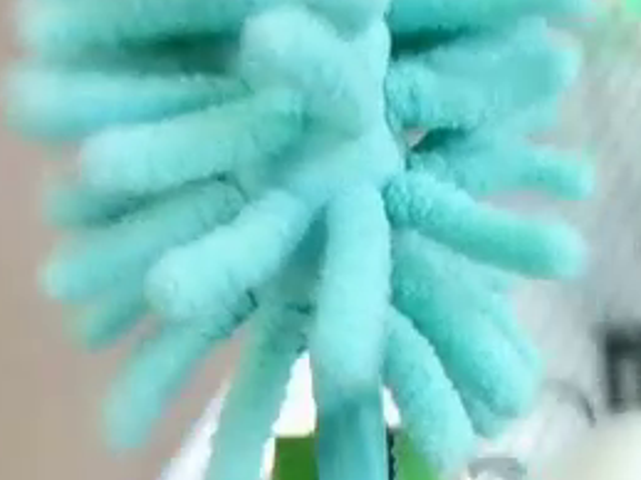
sensor-to-surface at x=540, y=337 distance - 862 mm.
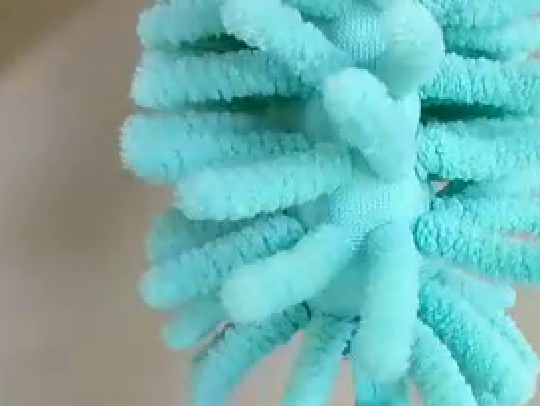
sensor-to-surface at x=14, y=0 distance - 339 mm.
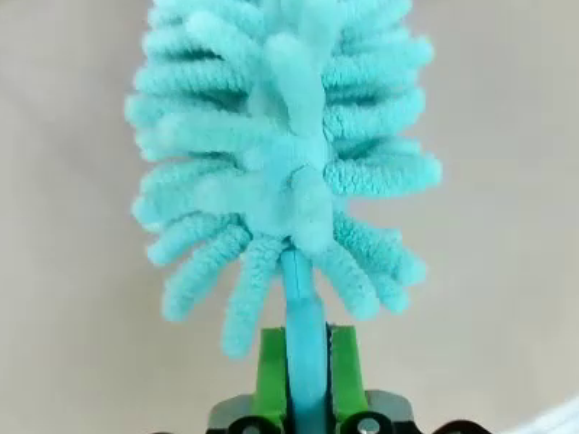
sensor-to-surface at x=168, y=19 distance - 103 mm.
